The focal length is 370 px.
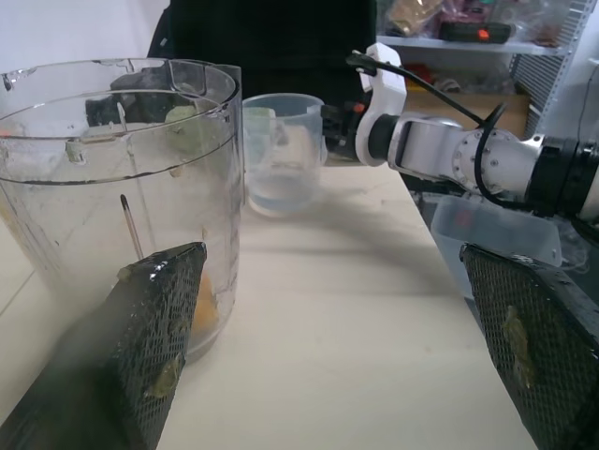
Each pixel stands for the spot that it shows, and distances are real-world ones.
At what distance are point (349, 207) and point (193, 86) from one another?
245 millimetres

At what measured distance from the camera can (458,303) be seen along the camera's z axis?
0.312 meters

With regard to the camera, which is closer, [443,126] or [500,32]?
[443,126]

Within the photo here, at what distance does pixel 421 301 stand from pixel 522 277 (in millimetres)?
253

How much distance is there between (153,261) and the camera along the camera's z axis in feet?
0.256

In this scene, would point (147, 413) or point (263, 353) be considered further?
point (263, 353)

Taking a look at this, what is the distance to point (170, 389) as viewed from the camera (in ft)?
0.241

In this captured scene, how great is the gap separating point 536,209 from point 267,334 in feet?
0.785

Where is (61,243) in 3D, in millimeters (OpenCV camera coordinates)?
(-101, 7, 155)

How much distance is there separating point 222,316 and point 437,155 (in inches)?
9.17

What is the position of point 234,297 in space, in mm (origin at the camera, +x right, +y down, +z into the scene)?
(-52, 58, 297)

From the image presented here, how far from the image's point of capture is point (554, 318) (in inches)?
2.50

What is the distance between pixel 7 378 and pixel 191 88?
23.6 centimetres

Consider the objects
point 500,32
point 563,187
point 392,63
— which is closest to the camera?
point 563,187

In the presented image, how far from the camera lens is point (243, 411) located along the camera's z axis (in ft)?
0.768

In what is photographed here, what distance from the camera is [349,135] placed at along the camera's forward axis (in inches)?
15.39

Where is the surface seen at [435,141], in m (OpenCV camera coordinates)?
(0.124, -0.077, 0.332)

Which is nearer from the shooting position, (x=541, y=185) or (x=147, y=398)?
(x=147, y=398)

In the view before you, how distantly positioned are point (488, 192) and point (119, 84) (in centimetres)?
29.0

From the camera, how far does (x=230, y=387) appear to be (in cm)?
24.7

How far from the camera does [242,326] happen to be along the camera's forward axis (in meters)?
0.288

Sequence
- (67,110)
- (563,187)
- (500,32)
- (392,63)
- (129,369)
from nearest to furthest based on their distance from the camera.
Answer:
(129,369) → (67,110) → (563,187) → (392,63) → (500,32)

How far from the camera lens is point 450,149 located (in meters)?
0.323
